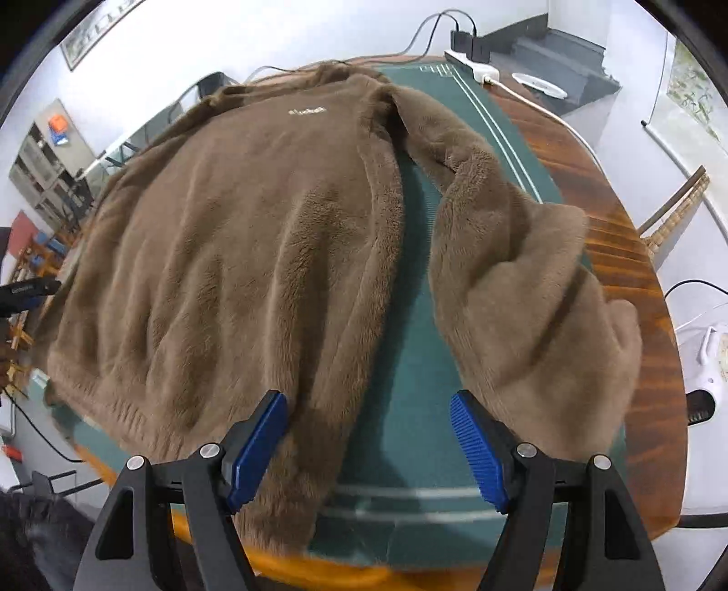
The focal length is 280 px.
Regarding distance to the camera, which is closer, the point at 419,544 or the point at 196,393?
the point at 419,544

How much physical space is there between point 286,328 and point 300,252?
0.167 feet

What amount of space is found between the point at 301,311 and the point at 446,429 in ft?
0.326

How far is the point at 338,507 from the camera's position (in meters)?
0.119

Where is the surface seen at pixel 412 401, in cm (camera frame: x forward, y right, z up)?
(14.1, 2.2, -4.2)

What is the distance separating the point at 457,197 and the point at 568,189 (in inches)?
7.08

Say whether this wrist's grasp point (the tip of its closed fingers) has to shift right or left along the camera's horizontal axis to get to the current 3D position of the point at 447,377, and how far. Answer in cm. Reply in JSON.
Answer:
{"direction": "right", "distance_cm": 4.0}

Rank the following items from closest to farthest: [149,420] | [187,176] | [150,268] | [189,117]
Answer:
[149,420] → [150,268] → [187,176] → [189,117]

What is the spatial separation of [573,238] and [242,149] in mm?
345

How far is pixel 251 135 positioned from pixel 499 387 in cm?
38.7

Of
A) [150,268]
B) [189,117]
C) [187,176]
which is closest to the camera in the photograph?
[150,268]

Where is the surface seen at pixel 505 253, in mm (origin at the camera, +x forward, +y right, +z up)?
(142, 76, 37)

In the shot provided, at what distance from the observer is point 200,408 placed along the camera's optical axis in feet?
0.452

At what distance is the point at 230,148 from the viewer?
278 mm

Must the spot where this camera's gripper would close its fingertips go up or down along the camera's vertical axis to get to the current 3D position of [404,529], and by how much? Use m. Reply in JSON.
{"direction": "down", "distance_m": 0.067}

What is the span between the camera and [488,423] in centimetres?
8.7

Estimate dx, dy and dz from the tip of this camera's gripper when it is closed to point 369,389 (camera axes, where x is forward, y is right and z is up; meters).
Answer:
(0.017, -0.001, 0.000)

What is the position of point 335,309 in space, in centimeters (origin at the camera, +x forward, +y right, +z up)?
(15.6, -1.9, 0.6)

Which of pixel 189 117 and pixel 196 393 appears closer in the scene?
pixel 196 393

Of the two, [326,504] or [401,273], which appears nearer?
[326,504]

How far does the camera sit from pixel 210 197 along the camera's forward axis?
23.2 cm

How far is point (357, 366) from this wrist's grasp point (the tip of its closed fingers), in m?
0.020

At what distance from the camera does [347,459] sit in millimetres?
131

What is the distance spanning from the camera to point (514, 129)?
0.259 meters

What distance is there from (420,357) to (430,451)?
5.1 centimetres

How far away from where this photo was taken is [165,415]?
13.1 cm

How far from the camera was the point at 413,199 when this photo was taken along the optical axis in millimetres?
202
